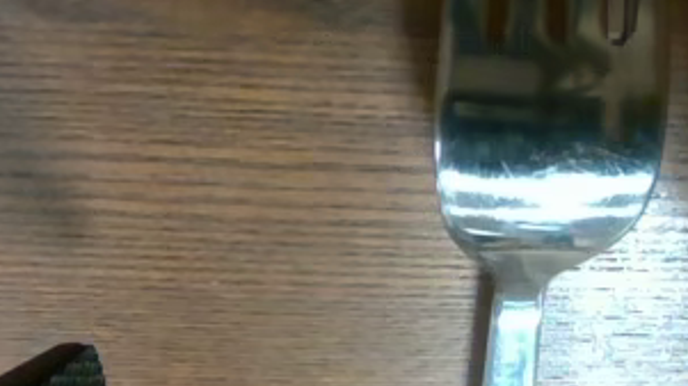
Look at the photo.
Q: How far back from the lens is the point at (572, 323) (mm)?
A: About 118 millimetres.
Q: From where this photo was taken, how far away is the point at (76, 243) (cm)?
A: It's 11.8 centimetres away.
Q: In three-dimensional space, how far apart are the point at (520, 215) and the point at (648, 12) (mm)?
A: Looks like 28 millimetres.
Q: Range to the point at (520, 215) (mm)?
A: It's roughly 88 millimetres from the lens.
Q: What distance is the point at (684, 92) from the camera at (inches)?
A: Somewhere near 3.7 inches.
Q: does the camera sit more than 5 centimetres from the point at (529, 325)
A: Yes.
